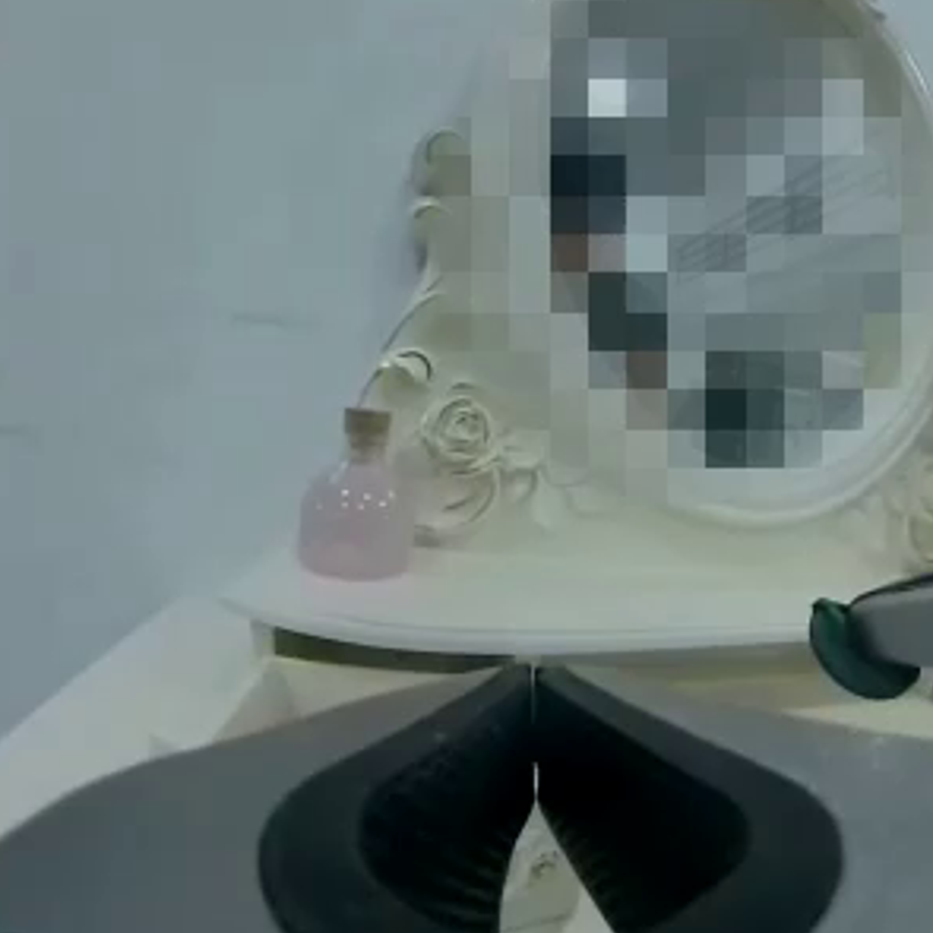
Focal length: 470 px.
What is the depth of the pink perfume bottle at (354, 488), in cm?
29.7
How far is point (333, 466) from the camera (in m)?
0.296
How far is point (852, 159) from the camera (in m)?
0.432
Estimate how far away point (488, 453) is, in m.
0.347
